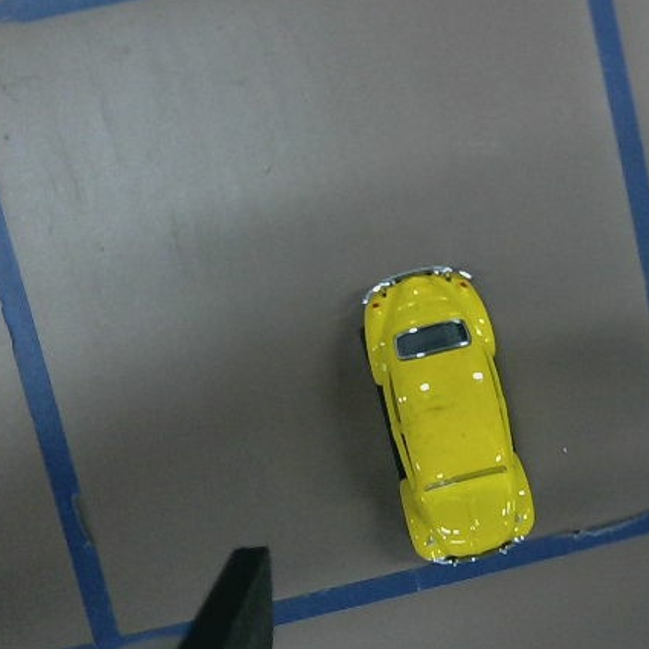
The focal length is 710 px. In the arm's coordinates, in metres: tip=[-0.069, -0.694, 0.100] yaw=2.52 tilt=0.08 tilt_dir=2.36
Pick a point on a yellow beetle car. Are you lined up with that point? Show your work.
Yellow beetle car: pixel (429, 341)
Where the gripper would land: (445, 459)
Offset right in the picture ≈ -0.004 m
Offset up in the picture ≈ 0.039 m
Picture right, in the arm's axes = (cos(yaw), sin(yaw)) = (cos(2.52), sin(2.52)) = (-0.813, 0.582)
Picture up, in the arm's axes = (-sin(yaw), cos(yaw)) = (-0.582, -0.813)
Move = offset right × picture right + offset up × picture up = -0.004 × (-0.813, 0.582) + 0.039 × (-0.582, -0.813) = (-0.019, -0.034) m
New position = tip + move = (-0.069, -0.694) + (-0.019, -0.034) = (-0.088, -0.728) m
Length of the move = √((-0.019)² + (-0.034)²) = 0.039 m
Lined up (within 0.02 m)? 0.039 ≥ 0.02, so no
